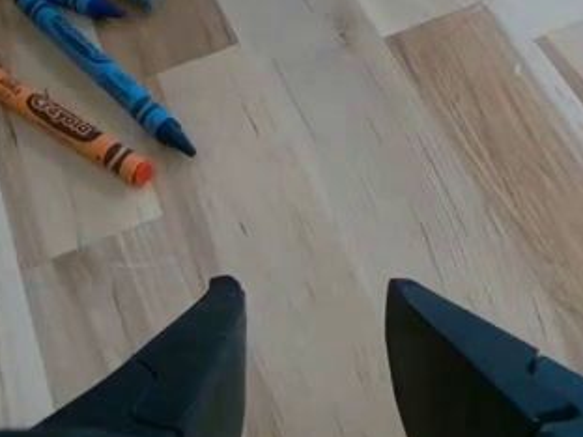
deeper object, point (264,167) vs point (361,413): point (264,167)
point-to-point distance point (361,413)–point (83,155) (m): 0.112
depth of point (221,14) (m): 0.208
camera-to-point (83,155) distance (m): 0.187
estimated depth of point (294,262) (m): 0.171
point (221,14) ↔ point (294,262) distance (m): 0.095
real distance point (352,176) to point (264,167) (m): 0.027
